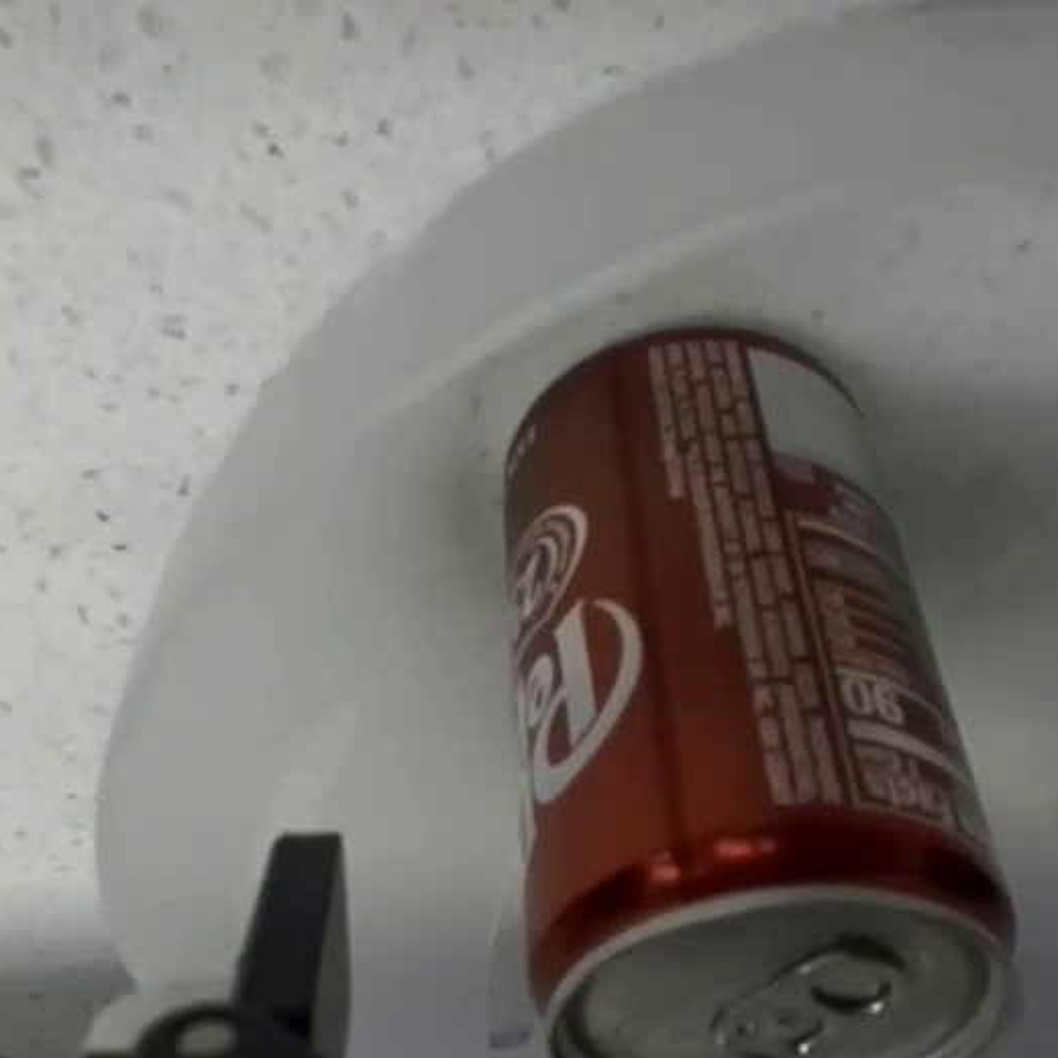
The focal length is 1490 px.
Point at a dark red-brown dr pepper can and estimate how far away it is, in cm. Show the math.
Location: (718, 610)
Opposite edges: (520, 740), (954, 720)
Size in the image = sqrt((954 - 520)**2 + (740 - 720)**2) = 434 px
Real size ~ 5.2 cm
Distance = focal length * real size / size in the image = 1490 * 5.2 / 434 = 17.9 cm
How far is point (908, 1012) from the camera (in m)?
0.17
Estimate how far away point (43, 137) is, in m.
0.20
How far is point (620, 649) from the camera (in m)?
0.18
